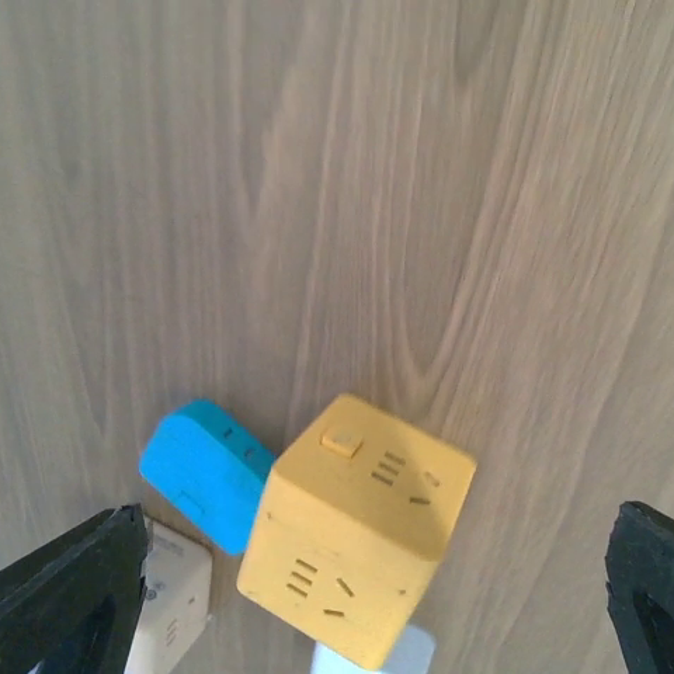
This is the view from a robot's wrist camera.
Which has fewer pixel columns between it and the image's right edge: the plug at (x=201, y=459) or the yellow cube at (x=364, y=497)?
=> the yellow cube
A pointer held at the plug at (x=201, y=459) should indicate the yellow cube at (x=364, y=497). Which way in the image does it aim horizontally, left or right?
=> right
